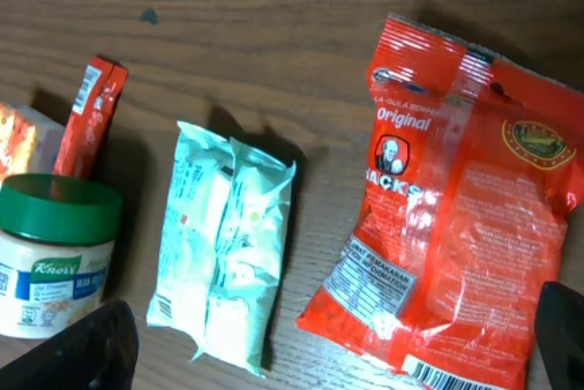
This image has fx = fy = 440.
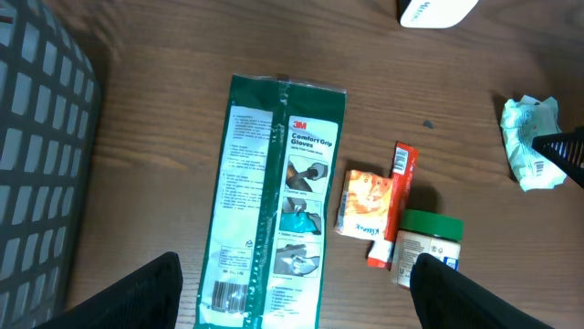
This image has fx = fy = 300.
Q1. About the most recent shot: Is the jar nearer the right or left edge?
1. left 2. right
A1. 2

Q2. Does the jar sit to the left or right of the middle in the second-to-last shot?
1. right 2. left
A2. 2

